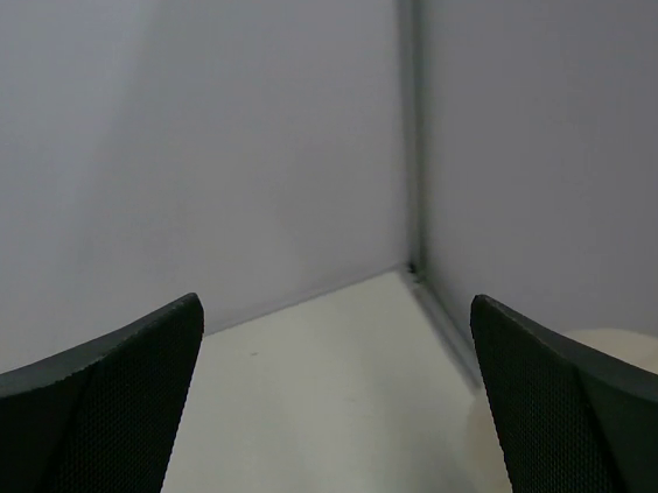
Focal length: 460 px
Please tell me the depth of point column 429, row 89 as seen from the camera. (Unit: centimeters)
~66.7 cm

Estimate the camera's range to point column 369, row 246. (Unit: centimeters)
~88.8 cm

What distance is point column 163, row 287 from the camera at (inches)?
~31.0 in

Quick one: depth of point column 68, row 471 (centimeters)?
~7.8 cm

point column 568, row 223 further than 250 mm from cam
yes

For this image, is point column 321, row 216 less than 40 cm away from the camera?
no

